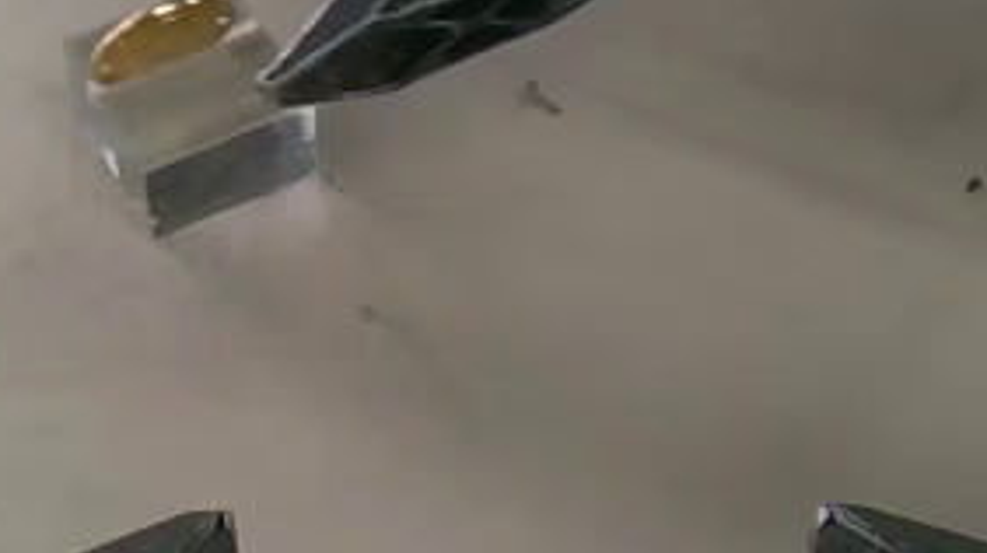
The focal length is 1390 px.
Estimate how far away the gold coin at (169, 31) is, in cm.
22.1
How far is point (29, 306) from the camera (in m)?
0.22
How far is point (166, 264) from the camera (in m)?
0.22
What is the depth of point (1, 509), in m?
0.20
